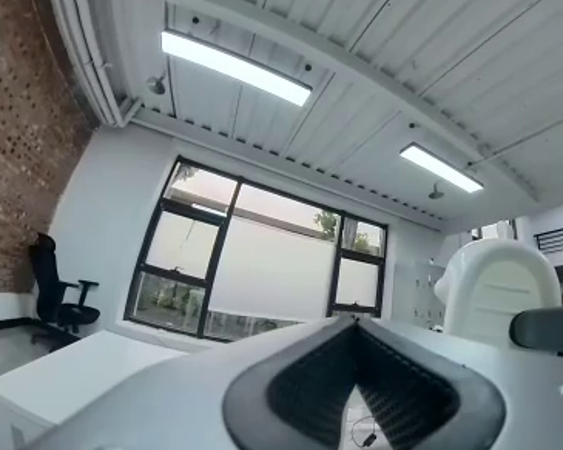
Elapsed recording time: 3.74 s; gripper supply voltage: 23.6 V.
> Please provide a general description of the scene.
The photo shows an indoor room with a pale ribbed ceiling and a brick wall on the left, seen through a wide-angle lens. Furnishings and a dark-framed window occupy the middle of the view. A pale surface with a dark, padded-looking part fills the foreground.
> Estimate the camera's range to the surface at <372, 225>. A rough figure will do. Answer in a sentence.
The distance between the camera and the surface at <372, 225> comes out to 3.8 meters.
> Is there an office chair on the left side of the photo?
Yes, there is a black office chair on the left.
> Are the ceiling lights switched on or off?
The ceiling lights are switched on.
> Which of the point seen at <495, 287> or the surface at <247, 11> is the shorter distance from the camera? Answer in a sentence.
Comparing how far the point seen at <495, 287> and the surface at <247, 11> are from the camera, the nearer is the point seen at <495, 287>.
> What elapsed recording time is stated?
3.74 s
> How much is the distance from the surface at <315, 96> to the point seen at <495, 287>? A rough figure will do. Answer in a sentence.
The real-world distance between the surface at <315, 96> and the point seen at <495, 287> is approximately 2.3 meters.
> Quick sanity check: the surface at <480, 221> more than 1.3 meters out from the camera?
Yes
